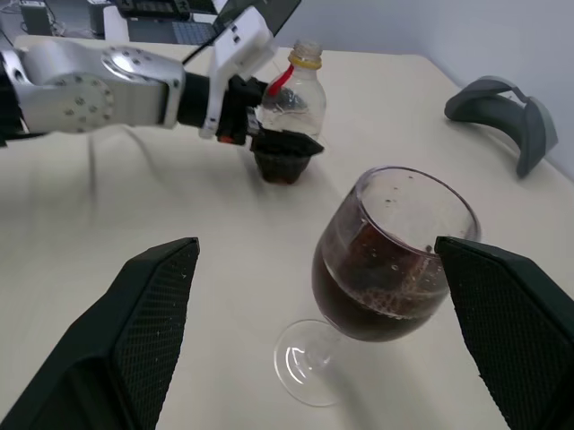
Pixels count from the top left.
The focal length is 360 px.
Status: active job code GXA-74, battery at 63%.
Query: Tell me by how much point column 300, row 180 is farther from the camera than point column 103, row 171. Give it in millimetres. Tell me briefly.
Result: Close to 55 millimetres.
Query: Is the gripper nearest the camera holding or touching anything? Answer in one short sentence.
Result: A stemmed glass of dark drink is between its open jaws, but it isn't clear whether they touch it.
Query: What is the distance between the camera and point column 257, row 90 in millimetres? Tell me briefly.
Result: About 327 millimetres from the camera.
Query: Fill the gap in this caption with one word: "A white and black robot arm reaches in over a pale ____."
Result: table
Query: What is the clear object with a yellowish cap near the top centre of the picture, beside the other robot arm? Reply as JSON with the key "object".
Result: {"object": "plastic bottle"}
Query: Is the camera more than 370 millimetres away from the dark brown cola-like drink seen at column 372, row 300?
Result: No.
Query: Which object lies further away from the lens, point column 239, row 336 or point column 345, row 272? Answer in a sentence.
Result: I think point column 239, row 336.
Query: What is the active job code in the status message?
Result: GXA-74
